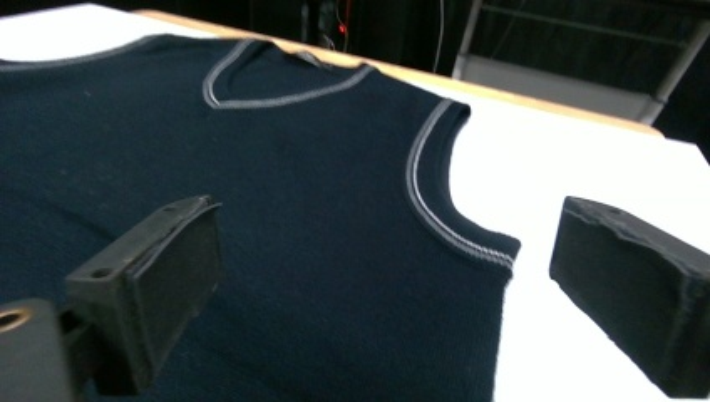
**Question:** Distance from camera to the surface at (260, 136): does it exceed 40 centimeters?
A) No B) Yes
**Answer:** A)

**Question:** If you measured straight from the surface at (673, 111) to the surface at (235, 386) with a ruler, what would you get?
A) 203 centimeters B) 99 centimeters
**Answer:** A)

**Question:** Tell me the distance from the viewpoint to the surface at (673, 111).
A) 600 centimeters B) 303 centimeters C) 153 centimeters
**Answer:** C)

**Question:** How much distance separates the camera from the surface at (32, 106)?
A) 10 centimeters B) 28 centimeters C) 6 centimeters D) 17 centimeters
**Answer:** B)

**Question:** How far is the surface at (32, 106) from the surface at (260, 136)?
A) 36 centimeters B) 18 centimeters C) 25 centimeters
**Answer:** B)

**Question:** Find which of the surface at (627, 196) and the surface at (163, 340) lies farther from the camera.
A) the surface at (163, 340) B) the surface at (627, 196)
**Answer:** B)

